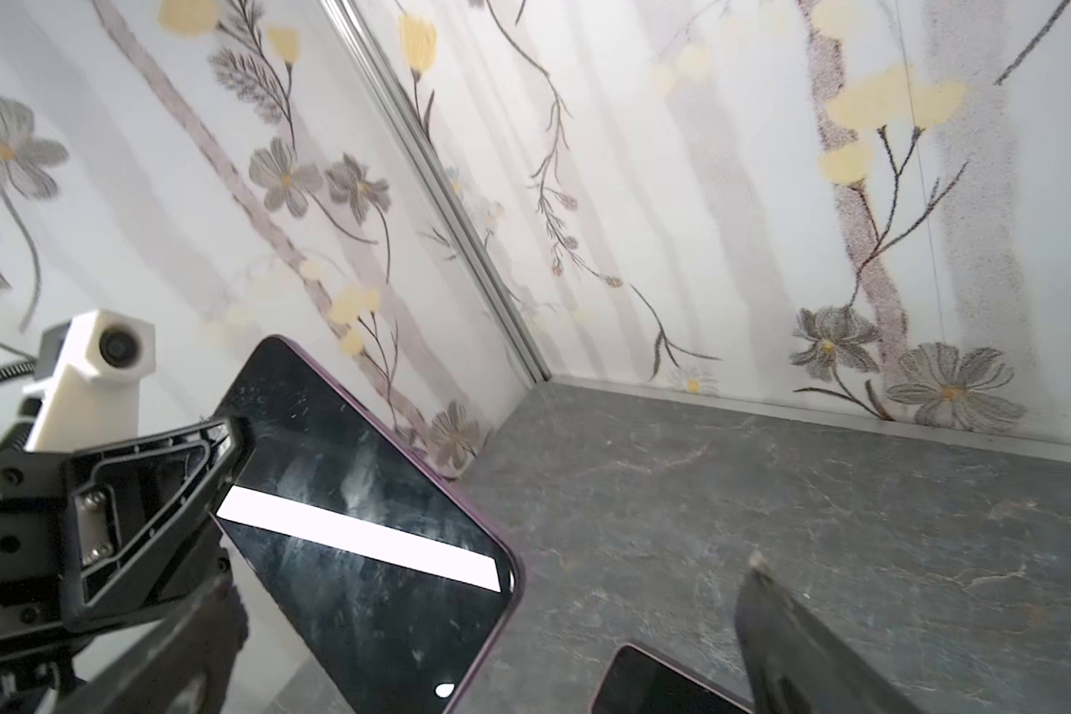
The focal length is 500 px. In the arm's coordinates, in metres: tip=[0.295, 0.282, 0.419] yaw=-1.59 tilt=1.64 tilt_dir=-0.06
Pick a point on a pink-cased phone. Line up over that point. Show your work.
Pink-cased phone: at (439, 482)
Spot straight below the gripper: below the image
Offset right in the image: about -0.025 m
Offset up in the image: about 0.071 m
Image right, in the arm's axes = (cos(yaw), sin(yaw)) = (cos(-1.59), sin(-1.59)) = (-0.019, -1.000)
Image up, in the arm's axes = (-sin(yaw), cos(yaw)) = (1.000, -0.019)
Move = offset right * image right + offset up * image up = -0.025 * (-0.019, -1.000) + 0.071 * (1.000, -0.019) = (0.071, 0.024) m
Goal = tip + move = (0.295, 0.282) + (0.071, 0.024) = (0.366, 0.306) m
Distance to move = sqrt(0.071^2 + 0.024^2) = 0.075 m
Lined up before moving (within 0.02 m)? 0.075 >= 0.02, so no
